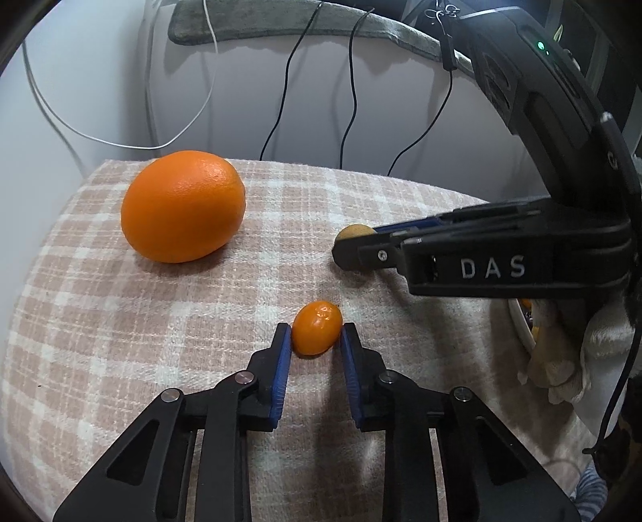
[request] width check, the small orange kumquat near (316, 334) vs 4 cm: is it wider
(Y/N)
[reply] N
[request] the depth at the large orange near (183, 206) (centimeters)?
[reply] 10.6 cm
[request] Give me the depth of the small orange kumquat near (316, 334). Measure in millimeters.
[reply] 114 mm
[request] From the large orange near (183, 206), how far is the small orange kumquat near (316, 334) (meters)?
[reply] 0.090 m
